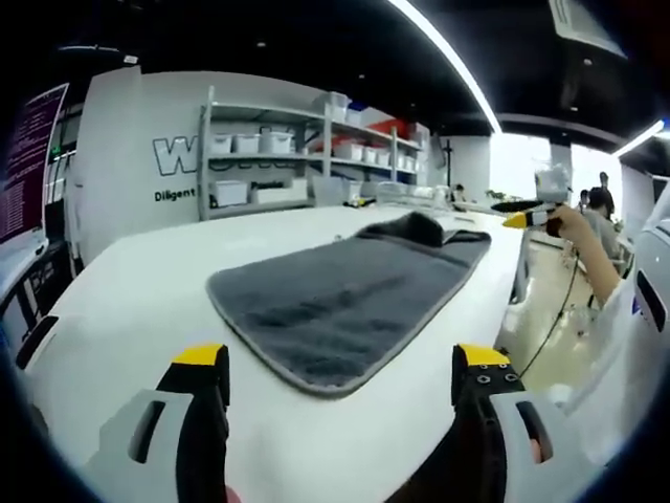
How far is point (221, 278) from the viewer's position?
34.0 centimetres

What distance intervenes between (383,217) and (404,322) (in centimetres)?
85.4

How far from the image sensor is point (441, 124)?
480.5 centimetres

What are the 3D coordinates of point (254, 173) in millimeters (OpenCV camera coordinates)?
(-1138, -1030, 2707)

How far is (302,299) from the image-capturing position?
28.6cm

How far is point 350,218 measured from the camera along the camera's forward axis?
0.994m

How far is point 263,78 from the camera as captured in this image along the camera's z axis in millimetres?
2338

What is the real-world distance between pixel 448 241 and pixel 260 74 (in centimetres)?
333.5

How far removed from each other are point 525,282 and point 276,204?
247.3 centimetres

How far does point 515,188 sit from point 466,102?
2.411 meters

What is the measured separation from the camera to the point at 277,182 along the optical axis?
2.962 meters

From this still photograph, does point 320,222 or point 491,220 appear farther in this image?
point 491,220

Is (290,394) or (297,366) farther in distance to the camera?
(297,366)

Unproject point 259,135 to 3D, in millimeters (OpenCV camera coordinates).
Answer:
(-914, -1298, 2164)

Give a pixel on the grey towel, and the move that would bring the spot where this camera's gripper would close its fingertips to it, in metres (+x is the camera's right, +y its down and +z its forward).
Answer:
[335,304], offset (-0.003, 0.018, 0.150)

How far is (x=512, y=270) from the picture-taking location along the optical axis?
0.387 metres

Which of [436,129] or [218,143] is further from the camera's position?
[436,129]

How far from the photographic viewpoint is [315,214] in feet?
3.773
